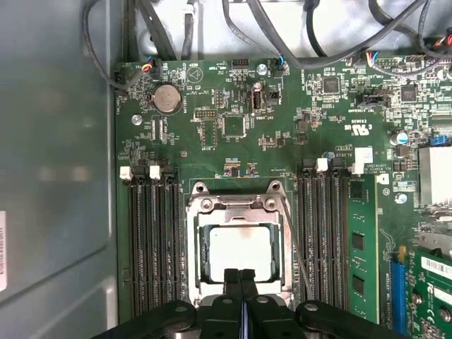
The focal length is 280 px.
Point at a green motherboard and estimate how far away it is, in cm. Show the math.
Position in the image: (337, 139)
Endpoints: (116, 197), (447, 197)
Span in the image = 447 - 116 = 331 px
Real span ≈ 23.8 cm
Distance from the camera = focal length × real span / span in the image = 280 × 23.8 / 331 = 20.1 cm
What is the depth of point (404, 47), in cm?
22.2
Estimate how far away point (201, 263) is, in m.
0.203
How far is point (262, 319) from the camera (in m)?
0.097
